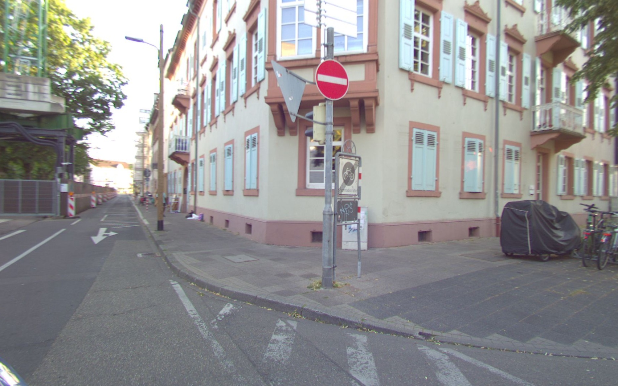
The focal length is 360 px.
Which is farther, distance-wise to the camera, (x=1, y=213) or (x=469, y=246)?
(x=1, y=213)

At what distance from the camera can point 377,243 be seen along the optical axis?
9.00 meters

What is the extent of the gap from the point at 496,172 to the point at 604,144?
11011 mm

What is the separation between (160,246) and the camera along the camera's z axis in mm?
9568

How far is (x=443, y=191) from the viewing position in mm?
10531

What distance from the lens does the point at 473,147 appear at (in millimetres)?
11296

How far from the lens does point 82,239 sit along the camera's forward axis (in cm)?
1119

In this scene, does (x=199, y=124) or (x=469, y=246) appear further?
(x=199, y=124)

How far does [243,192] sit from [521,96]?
1043 centimetres

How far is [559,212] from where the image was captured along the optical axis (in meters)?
8.37

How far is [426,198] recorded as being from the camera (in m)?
10.0

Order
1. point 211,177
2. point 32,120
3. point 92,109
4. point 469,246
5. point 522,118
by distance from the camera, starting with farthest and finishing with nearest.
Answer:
point 92,109 > point 32,120 > point 211,177 > point 522,118 > point 469,246

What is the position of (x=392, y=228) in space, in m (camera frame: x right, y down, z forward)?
(2.06, 0.86, 9.12)

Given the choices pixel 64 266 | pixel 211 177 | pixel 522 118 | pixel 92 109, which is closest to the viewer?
pixel 64 266

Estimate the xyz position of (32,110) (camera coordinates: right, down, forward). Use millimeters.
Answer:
(-17806, -5196, 22341)

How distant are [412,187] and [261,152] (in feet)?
13.8

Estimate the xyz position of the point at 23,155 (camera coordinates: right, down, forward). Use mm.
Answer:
(-29998, -3810, 36385)

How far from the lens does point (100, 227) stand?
15141 millimetres

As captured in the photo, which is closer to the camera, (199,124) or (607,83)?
(607,83)

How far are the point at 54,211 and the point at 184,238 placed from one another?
12674 mm

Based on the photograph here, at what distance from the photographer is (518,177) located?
43.7 feet

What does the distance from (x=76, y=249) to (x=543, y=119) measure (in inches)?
623

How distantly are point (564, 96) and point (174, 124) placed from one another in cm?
2485
